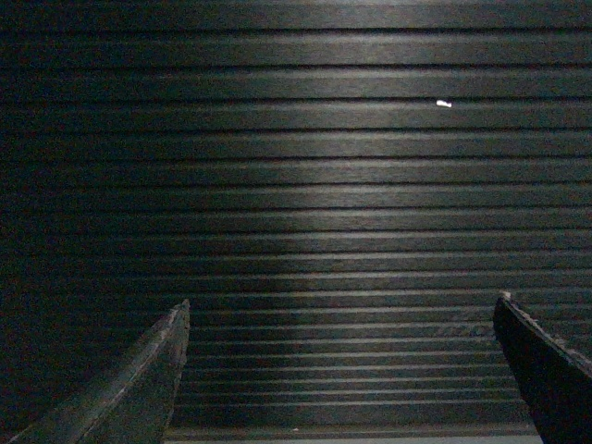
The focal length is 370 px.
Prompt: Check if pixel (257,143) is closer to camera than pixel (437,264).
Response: yes

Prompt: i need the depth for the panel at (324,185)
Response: 29.9 cm

